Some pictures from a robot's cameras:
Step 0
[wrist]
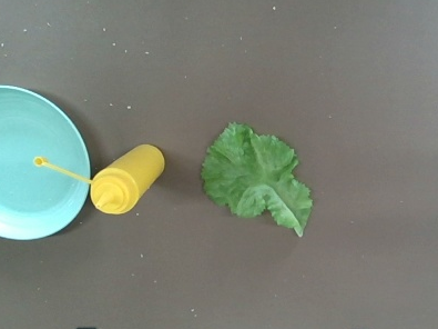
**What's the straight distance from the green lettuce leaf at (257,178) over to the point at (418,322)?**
12.6 inches

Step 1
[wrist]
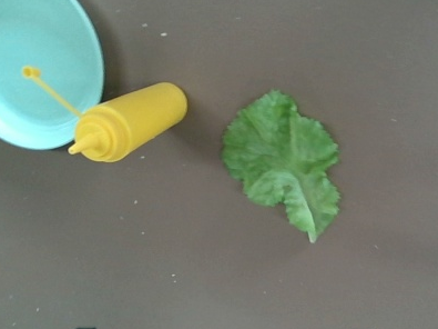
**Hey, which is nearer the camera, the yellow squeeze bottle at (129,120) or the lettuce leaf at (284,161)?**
The yellow squeeze bottle

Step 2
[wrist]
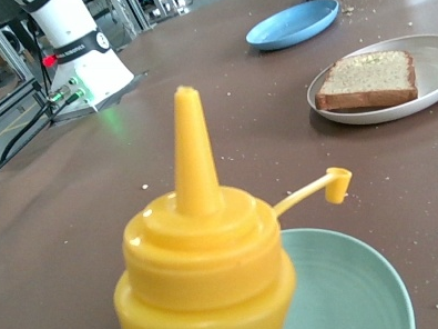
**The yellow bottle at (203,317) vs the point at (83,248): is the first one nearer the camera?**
Yes

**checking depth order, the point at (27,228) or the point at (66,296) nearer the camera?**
The point at (66,296)

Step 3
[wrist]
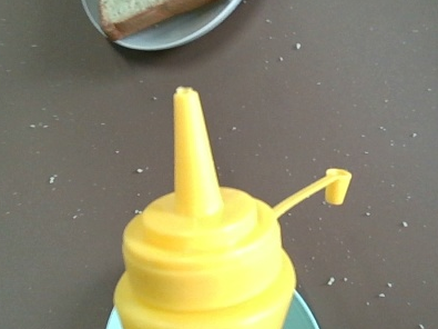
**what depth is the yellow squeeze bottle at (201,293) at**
3.6 inches

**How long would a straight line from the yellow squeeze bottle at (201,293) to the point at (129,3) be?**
14.2 inches

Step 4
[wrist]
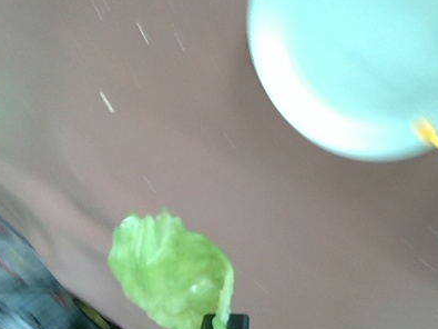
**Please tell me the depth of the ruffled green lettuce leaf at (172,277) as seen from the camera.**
6.5 inches

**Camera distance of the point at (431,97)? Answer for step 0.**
20.4 inches

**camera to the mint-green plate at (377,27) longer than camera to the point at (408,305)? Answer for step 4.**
No

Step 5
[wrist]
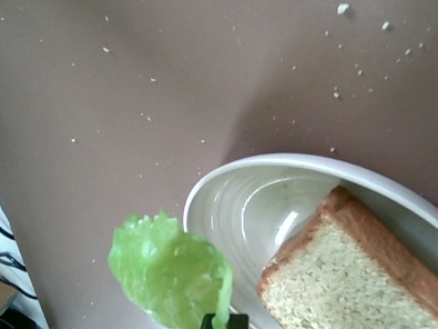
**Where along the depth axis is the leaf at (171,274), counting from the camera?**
6.5 inches

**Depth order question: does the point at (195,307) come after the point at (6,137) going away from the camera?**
No

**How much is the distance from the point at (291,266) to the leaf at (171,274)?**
4.1 inches

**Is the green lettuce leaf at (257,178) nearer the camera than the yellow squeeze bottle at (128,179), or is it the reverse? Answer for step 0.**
The yellow squeeze bottle

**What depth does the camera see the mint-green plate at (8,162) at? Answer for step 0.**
23.1 inches

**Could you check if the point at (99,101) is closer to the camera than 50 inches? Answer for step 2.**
Yes

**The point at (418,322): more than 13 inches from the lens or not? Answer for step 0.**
Yes

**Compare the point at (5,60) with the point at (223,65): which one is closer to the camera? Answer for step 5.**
The point at (223,65)

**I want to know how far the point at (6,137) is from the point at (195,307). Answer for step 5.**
12.9 inches

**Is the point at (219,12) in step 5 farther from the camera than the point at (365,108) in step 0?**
No

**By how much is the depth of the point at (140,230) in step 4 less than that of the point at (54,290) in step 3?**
10.4 inches

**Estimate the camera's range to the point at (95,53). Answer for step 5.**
10.5 inches

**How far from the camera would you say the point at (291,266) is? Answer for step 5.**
9.8 inches

